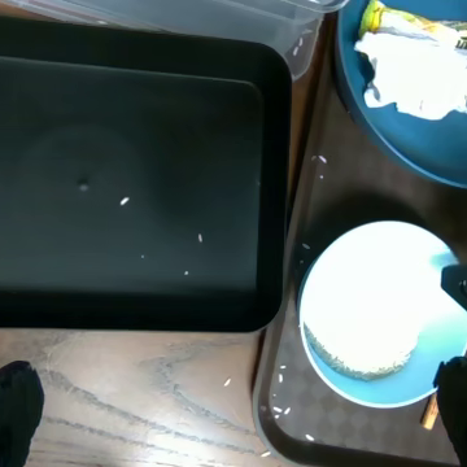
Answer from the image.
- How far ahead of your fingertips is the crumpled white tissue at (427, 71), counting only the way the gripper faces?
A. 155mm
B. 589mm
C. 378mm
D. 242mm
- D. 242mm
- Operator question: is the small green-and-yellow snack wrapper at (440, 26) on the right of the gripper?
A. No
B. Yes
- B. Yes
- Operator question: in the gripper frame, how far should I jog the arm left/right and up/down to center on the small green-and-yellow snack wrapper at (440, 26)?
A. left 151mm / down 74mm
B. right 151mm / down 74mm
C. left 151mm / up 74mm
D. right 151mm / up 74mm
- D. right 151mm / up 74mm
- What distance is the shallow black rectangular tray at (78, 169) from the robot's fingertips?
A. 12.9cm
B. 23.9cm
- B. 23.9cm
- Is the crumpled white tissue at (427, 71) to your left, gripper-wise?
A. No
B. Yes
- A. No
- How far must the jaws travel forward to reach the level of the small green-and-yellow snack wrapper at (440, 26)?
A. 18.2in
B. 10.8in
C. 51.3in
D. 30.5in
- B. 10.8in
